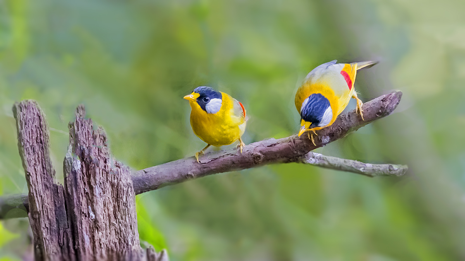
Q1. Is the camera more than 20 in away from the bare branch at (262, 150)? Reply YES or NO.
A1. NO

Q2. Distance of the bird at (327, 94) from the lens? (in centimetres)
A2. 32.2 cm

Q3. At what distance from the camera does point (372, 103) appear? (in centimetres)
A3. 33.1 cm

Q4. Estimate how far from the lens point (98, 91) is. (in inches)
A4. 14.7 in

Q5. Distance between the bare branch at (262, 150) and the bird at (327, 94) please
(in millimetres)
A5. 89 mm

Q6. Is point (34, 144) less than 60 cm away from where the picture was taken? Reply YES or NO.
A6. YES

